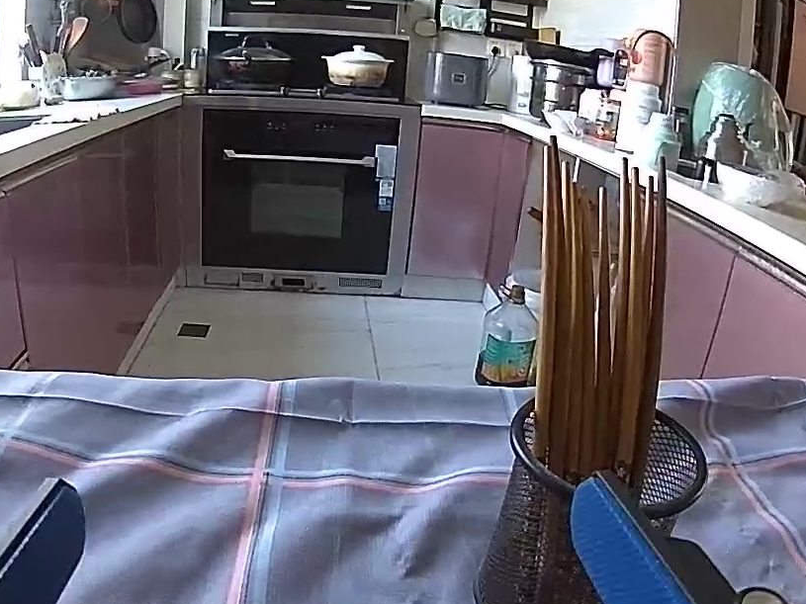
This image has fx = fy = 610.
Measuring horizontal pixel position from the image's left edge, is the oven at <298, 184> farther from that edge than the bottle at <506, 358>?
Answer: no
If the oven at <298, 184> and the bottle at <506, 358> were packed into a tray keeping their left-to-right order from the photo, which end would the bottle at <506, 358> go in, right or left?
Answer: right
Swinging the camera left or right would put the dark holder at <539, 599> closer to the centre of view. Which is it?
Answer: right
